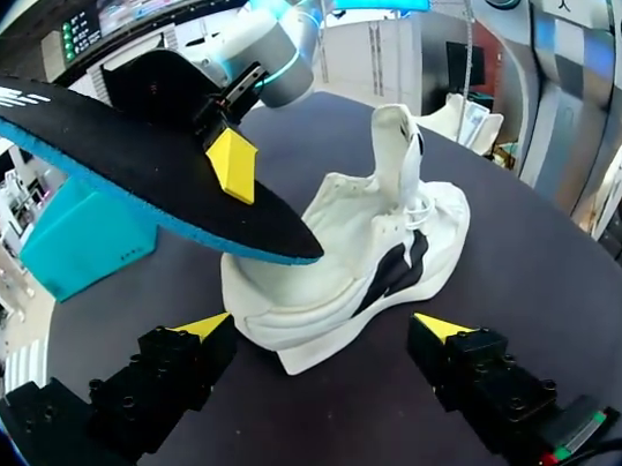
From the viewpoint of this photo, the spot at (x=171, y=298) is 27.4cm away.
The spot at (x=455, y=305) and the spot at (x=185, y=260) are 34.9cm apart.
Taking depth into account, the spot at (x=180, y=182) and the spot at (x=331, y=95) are 93.4cm apart.
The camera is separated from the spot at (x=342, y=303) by 15.9cm.
